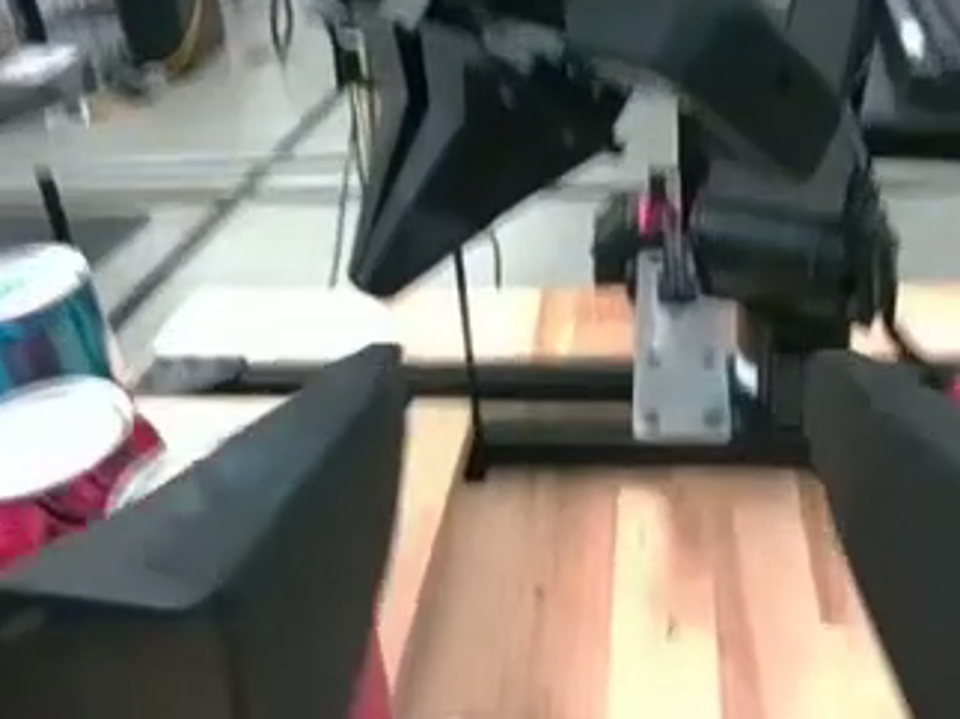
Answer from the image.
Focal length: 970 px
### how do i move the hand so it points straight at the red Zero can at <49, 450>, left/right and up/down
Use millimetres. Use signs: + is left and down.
[148, 102]

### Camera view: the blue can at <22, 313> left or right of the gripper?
left

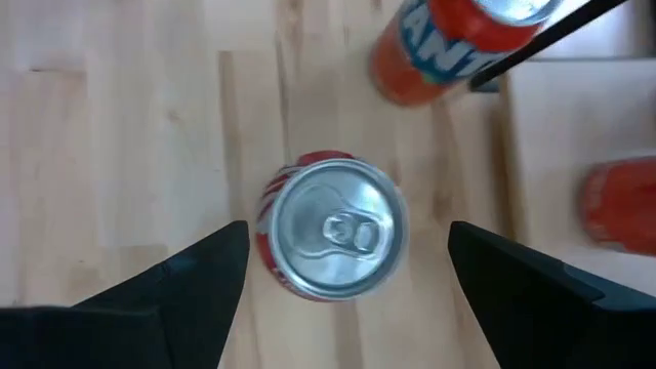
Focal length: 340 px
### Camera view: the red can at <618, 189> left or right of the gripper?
right

